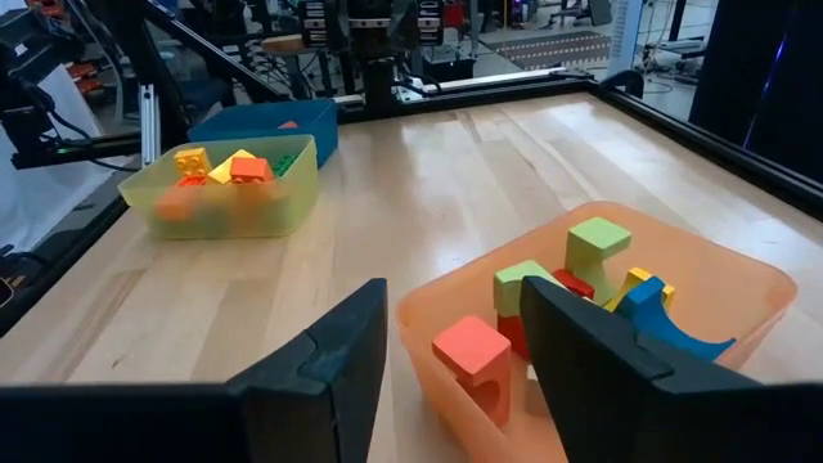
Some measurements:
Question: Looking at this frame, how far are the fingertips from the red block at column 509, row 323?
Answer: Approximately 0.166 meters

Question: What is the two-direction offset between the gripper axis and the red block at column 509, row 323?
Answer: Right: 0.050 meters, down: 0.090 meters

